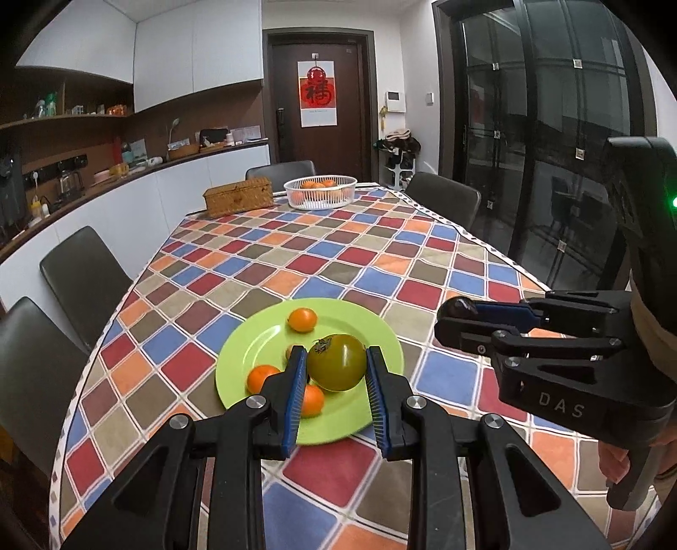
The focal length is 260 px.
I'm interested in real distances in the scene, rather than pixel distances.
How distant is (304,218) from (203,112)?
171.3cm

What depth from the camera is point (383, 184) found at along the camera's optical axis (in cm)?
222.0

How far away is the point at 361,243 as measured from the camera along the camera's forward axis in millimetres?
585

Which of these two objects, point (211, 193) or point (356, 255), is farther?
point (211, 193)

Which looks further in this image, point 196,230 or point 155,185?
point 155,185

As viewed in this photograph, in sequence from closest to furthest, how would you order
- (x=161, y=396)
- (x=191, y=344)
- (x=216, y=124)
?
(x=161, y=396) → (x=191, y=344) → (x=216, y=124)

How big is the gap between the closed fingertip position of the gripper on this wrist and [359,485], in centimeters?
15.0

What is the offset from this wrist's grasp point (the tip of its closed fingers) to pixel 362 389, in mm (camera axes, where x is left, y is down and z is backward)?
(-28, 72, -130)

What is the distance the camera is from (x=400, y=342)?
0.327 metres

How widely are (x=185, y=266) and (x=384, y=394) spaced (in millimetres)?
608

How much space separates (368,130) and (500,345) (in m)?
2.469

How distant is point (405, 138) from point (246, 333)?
215.8cm

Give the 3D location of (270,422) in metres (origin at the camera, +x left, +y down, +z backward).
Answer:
(0.020, 0.040, -0.069)

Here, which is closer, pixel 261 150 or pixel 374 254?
pixel 374 254

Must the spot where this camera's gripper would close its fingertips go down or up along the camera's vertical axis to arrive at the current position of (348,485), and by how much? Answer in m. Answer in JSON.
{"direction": "down", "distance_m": 0.140}

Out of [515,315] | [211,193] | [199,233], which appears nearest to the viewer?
[515,315]

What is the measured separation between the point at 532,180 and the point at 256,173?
1483 millimetres

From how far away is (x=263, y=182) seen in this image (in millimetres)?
860

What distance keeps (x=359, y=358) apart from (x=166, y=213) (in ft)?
6.782

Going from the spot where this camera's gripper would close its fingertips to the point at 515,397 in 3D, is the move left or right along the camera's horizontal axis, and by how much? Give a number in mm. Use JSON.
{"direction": "right", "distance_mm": 68}

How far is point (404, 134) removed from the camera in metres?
1.890

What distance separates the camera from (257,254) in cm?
56.8

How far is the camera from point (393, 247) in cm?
56.4

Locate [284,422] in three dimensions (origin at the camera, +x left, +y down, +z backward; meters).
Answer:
(0.015, 0.039, -0.068)

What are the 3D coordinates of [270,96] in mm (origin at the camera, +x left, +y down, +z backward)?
(540, -1583, -1680)

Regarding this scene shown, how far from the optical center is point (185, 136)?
5.189ft

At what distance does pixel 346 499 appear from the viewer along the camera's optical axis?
170 mm
